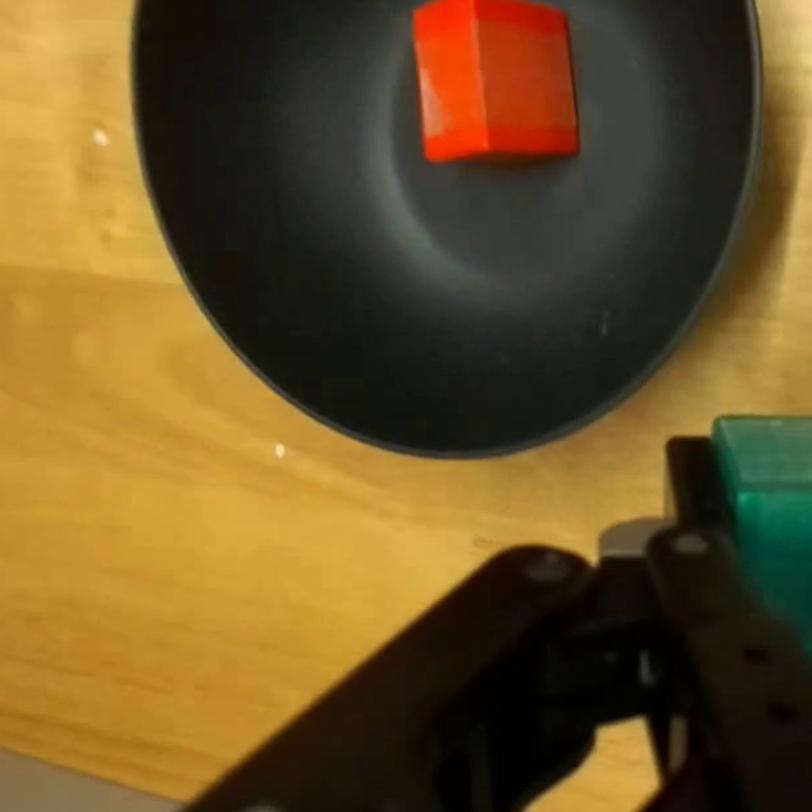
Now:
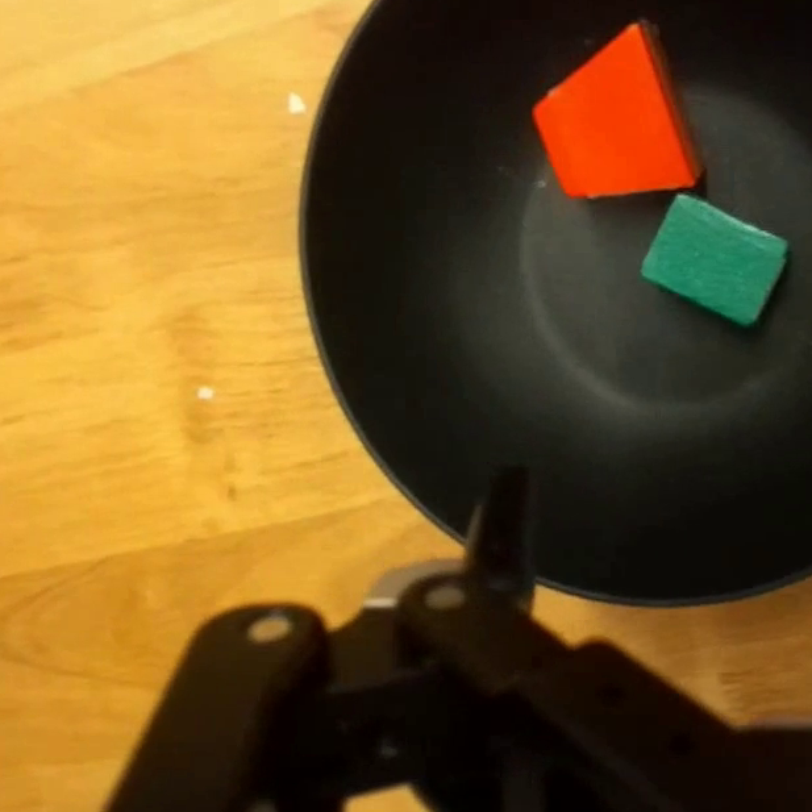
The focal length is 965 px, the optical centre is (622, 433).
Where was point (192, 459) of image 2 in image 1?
[79, 197]
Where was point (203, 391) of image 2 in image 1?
[99, 135]
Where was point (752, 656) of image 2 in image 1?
[502, 524]
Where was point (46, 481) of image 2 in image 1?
out of view
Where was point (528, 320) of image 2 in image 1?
[375, 155]
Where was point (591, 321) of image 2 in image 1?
[432, 173]
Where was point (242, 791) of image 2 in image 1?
on the gripper
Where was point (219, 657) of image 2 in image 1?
on the gripper
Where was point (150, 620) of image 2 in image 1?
[19, 330]
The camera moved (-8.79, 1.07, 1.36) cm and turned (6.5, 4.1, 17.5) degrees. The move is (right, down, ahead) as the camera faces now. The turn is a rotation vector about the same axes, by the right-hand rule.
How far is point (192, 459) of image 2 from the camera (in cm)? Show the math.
Same point in image 1: (79, 197)
Lens distortion: small
Corrected for the turn = (79, 197) rotated by (-6.5, -4.1, -17.5) degrees = (-40, 490)
Shift in x = -40 - 192 = -232 px
Pixels from centre = -40 - 622 = -662 px
Depth = (focal length * move right - pixels from centre * move ahead) / shift = (965 * (-8.79) - (-662) * 1.36) / (-232) = (-8482.35 - (-900.32)) / (-232) = -7582.03 / (-232) = 32.7 cm
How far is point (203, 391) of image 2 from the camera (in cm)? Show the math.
Same point in image 1: (99, 135)
Lens distortion: small
Corrected for the turn = (99, 135) rotated by (-6.5, -4.1, -17.5) degrees = (-34, 423)
Shift in x = -34 - 203 = -237 px
Pixels from centre = -34 - 622 = -656 px
Depth = (focal length * move right - pixels from centre * move ahead) / shift = (965 * (-8.79) - (-656) * 1.36) / (-237) = (-8482.35 - (-892.16)) / (-237) = -7590.19 / (-237) = 32.0 cm
